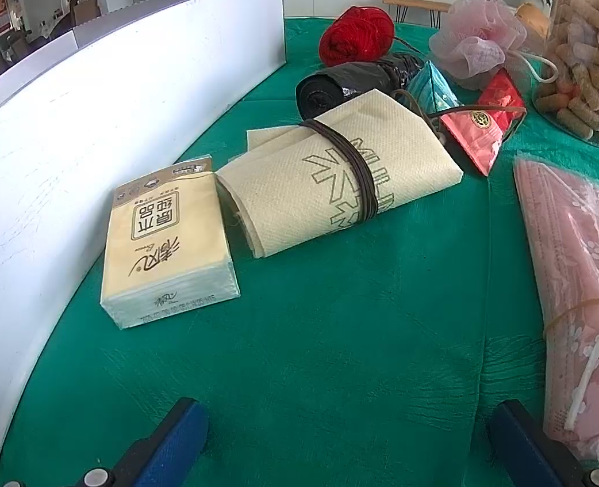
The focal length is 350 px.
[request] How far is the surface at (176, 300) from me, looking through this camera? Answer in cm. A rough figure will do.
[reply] 13 cm
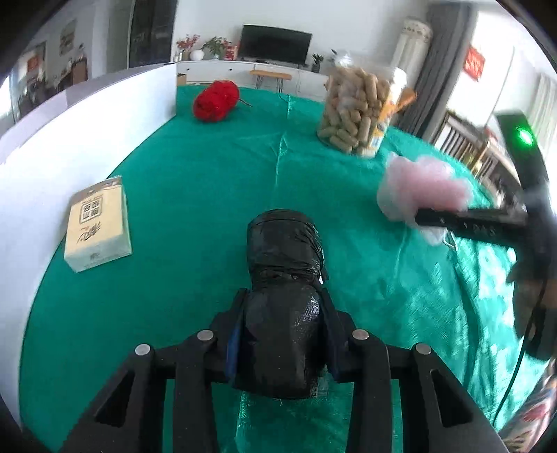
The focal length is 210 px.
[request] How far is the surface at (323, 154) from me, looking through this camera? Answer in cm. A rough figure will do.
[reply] 27 cm
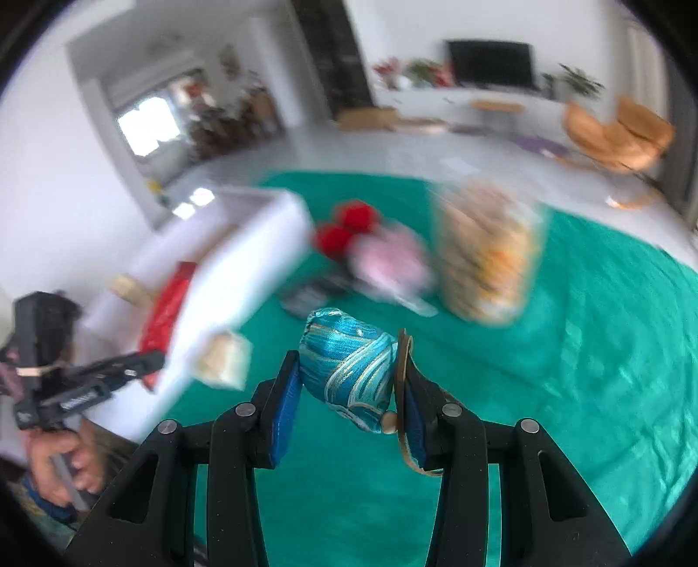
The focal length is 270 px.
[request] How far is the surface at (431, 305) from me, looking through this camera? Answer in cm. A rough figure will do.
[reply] 33 cm
